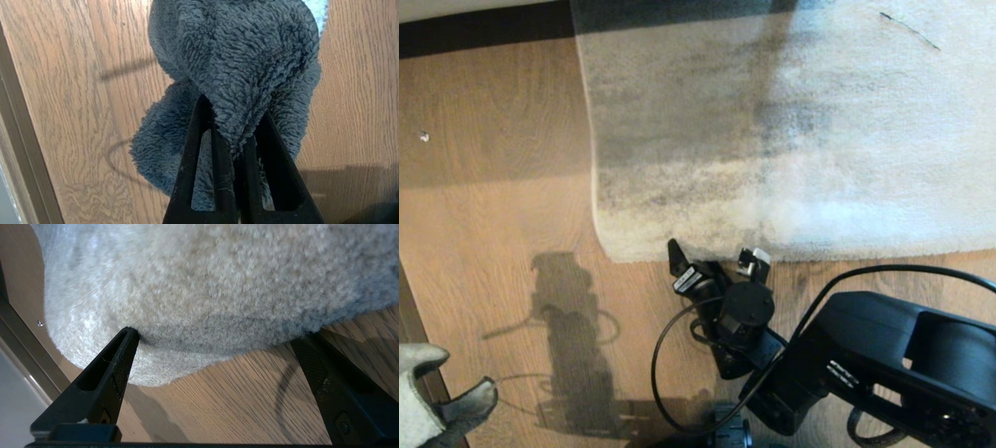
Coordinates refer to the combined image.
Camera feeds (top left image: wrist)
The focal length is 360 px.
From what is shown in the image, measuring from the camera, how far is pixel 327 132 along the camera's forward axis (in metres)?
0.53

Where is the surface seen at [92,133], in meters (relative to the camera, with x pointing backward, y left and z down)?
(-0.540, 0.158, 0.033)

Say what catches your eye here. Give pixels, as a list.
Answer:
- fuzzy grey cloth (231, 24)

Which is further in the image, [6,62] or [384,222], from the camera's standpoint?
[384,222]

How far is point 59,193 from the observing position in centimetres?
58.1

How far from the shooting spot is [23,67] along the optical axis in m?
0.50

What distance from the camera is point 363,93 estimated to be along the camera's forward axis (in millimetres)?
509

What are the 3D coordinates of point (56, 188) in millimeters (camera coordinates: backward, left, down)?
(-578, 227, 122)

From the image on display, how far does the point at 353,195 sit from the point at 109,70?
0.42 m

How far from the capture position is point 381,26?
1.552ft

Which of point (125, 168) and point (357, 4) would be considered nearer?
point (357, 4)

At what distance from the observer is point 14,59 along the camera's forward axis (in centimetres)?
49.7

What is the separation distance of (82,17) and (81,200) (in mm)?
293

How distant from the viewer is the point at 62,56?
49.5cm

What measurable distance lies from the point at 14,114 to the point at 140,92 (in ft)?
0.57

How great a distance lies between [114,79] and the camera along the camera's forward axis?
507 millimetres

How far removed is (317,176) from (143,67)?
31.3cm
